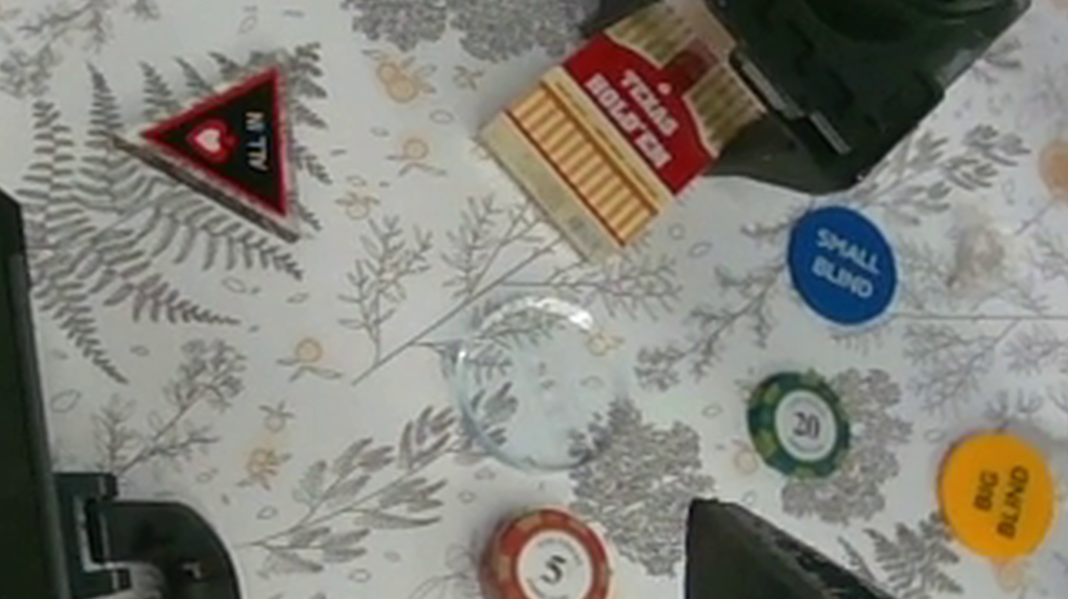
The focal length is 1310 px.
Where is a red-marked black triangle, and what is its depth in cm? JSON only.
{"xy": [227, 144], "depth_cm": 44.6}
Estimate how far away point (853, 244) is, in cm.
51.7
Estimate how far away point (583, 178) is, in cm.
46.7
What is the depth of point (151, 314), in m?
0.431
